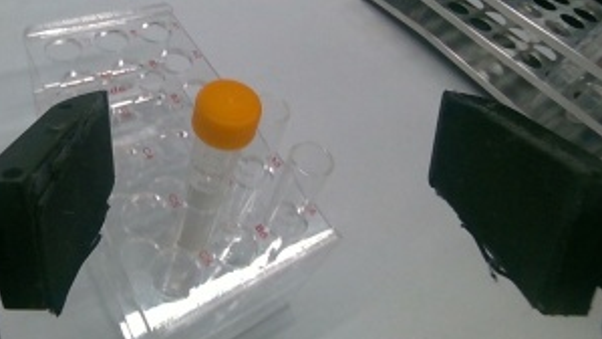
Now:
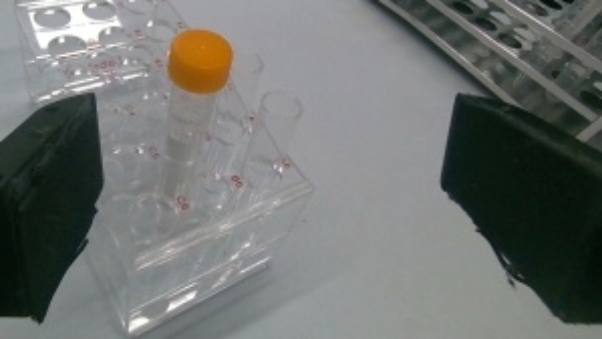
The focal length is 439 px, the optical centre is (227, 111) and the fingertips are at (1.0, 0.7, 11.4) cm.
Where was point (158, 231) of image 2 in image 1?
[179, 282]
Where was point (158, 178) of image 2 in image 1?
[178, 227]
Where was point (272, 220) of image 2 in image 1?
[297, 271]
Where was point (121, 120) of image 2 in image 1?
[138, 163]
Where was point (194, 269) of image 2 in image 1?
[216, 323]
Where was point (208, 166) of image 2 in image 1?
[229, 211]
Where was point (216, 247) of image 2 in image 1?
[239, 302]
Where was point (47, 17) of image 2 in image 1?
[57, 47]
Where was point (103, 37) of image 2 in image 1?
[116, 67]
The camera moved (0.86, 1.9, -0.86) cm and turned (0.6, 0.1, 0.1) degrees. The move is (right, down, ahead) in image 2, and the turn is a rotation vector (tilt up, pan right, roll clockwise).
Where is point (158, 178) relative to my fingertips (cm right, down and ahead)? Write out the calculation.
Same point in image 1: (178, 227)
Lens distortion: small
Corrected for the turn = (178, 227) rotated by (-0.6, -0.1, -0.1) degrees = (177, 232)
Shift in y = 232 - 178 = 54 px
Pixels from centre = 232 - 111 = 121 px
Depth = (focal length × move down - pixels from centre × move ahead) / shift = (439 × 1.9 - 121 × (-0.86)) / 54 = (834.1 - (-104.06)) / 54 = 938.16 / 54 = 17.4 cm
Right of the camera = (x - centre x) × depth / focal length = (158 - 227) × 17.4 / 439 = -2.7 cm
Down from the camera = (y - centre y) × depth / focal length = (178 - 111) × 17.4 / 439 = 2.7 cm
Offset = (right, down, depth) - fingertips = (-2.7, 2.7, 17.4) - (1.0, 0.7, 11.4) = (-3.7, 2.0, 6.0) cm
Is that point where the fingertips would close? no
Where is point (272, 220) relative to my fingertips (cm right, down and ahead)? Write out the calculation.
Same point in image 1: (297, 271)
Lens distortion: small
Corrected for the turn = (297, 271) rotated by (-0.6, -0.1, -0.1) degrees = (297, 276)
Shift in y = 276 - 220 = 56 px
Pixels from centre = 276 - 111 = 165 px
Depth = (focal length × move down - pixels from centre × move ahead) / shift = (439 × 1.9 - 165 × (-0.86)) / 56 = (834.1 - (-141.9)) / 56 = 976 / 56 = 17.4 cm
Right of the camera = (x - centre x) × depth / focal length = (272 - 227) × 17.4 / 439 = 1.8 cm
Down from the camera = (y - centre y) × depth / focal length = (220 - 111) × 17.4 / 439 = 4.3 cm
Offset = (right, down, depth) - fingertips = (1.8, 4.3, 17.4) - (1.0, 0.7, 11.4) = (0.8, 3.6, 6.0) cm
Is that point where the fingertips would close? no
